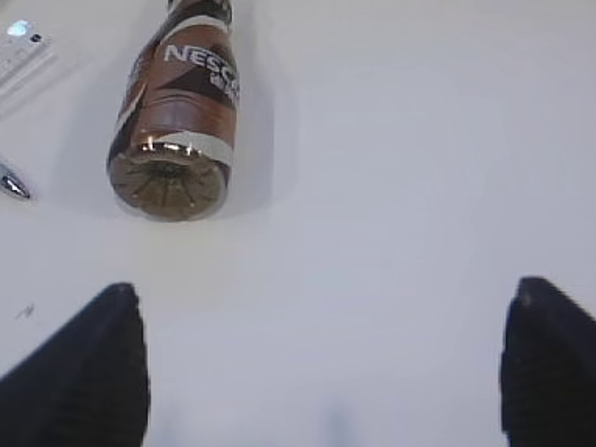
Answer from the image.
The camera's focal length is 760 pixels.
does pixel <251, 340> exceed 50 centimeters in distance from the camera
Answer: no
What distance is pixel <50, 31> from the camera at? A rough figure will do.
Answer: Close to 47 centimeters.
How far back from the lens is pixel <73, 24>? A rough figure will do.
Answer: I'd estimate 47 centimeters.
